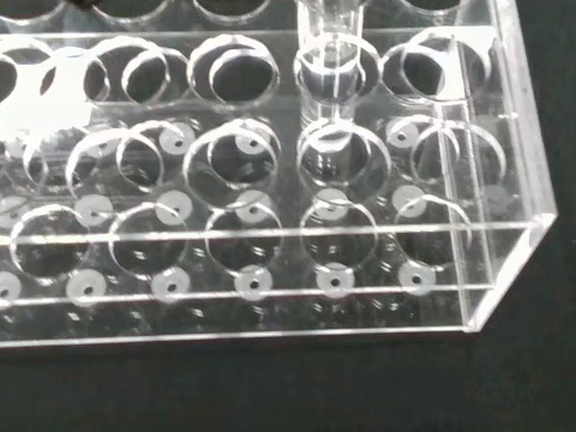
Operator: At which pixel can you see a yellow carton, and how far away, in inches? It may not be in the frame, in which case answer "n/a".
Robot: n/a
Operator: Locate the test tube and estimate the distance from the camera (inches). It may not be in the frame, in which case answer "n/a".
Robot: (333, 41), 7 inches
Operator: Checking: how far is pixel (425, 360) from my camera right now, in inches? No need to be exact.
Robot: 8 inches.
